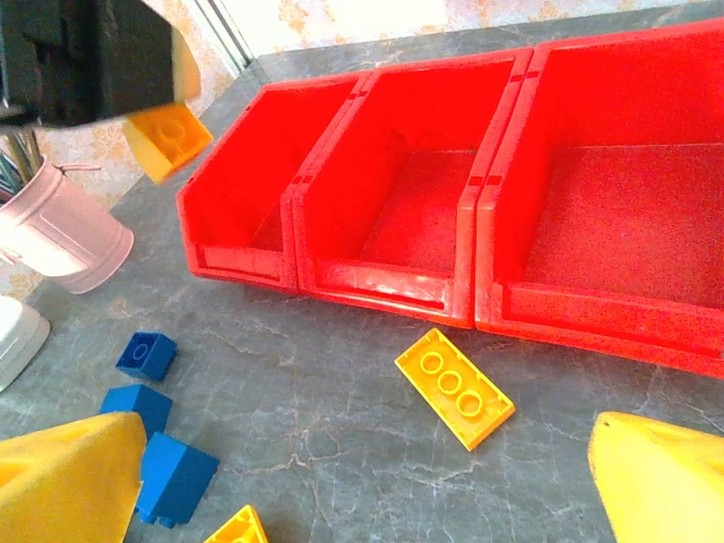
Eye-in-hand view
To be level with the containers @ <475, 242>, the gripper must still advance 136 mm.
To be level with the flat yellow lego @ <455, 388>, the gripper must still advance 116 mm.
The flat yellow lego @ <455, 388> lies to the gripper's right.
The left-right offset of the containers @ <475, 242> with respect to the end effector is 54 mm to the right.
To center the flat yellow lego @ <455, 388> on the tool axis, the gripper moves 47 mm to the right and 89 mm down.
